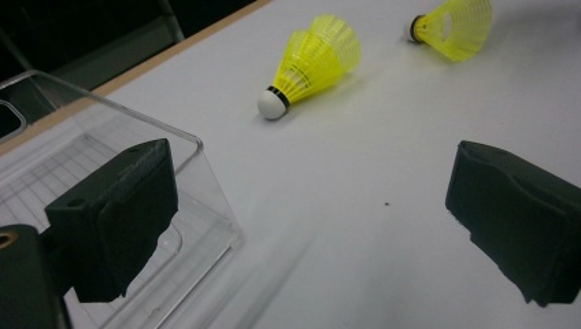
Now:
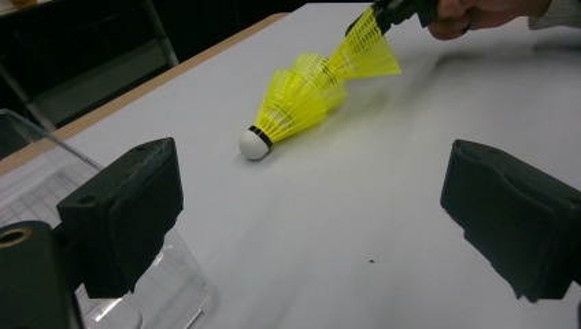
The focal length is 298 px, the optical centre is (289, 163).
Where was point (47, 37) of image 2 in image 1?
[54, 14]
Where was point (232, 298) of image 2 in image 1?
[257, 236]
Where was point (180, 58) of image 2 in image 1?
[186, 34]
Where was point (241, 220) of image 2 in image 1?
[262, 172]
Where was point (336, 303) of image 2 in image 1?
[354, 239]
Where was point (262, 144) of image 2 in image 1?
[280, 104]
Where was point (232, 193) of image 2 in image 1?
[252, 149]
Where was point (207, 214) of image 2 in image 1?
[229, 168]
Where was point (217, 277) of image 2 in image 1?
[242, 220]
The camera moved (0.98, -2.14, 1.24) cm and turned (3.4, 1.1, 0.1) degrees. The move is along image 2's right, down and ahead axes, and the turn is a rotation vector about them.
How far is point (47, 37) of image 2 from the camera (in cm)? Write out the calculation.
Same point in image 1: (54, 14)
Lens distortion: small
With the camera's turn undone = (54, 14) rotated by (-3.4, -1.1, -0.1) degrees = (51, 34)
Disparity in x = 51 - 47 = 4 px, too small to triangulate
Depth ≈ 138.7 cm
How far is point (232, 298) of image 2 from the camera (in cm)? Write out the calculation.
Same point in image 1: (257, 236)
Lens distortion: small
With the camera's turn undone = (257, 236) rotated by (-3.4, -1.1, -0.1) degrees = (251, 255)
Disparity in y = 255 - 298 = -43 px
Pixels from centre = 255 - 163 = 92 px
Depth = (focal length × move down - pixels from centre × move ahead) / disparity = (298 × (-2.14) - 92 × 1.24) / (-43) = (-637.72 - 114.08) / (-43) = -751.8 / (-43) = 17.5 cm
